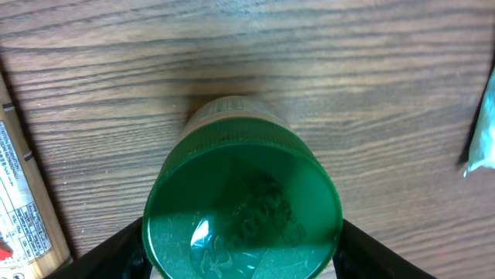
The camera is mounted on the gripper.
lateral and vertical end effector move to the green-lidded jar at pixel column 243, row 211 (centimeters; use signs: + is right and up): [0.0, 1.8]
depth reading for the green-lidded jar (centimeters): 7.9
